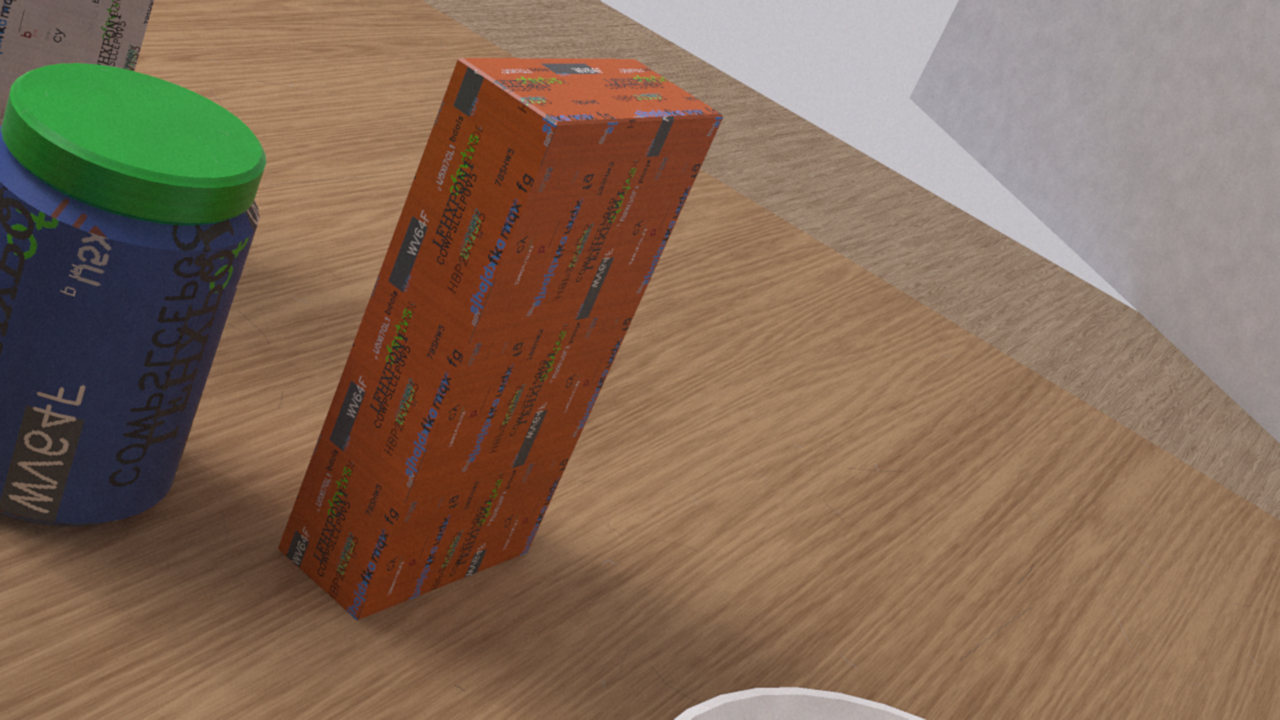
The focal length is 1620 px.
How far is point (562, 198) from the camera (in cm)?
45.0
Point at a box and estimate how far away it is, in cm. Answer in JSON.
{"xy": [493, 321], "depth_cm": 45.9}
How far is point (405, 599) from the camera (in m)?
0.515
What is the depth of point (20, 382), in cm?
45.1
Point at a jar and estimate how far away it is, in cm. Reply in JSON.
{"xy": [112, 283], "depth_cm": 43.8}
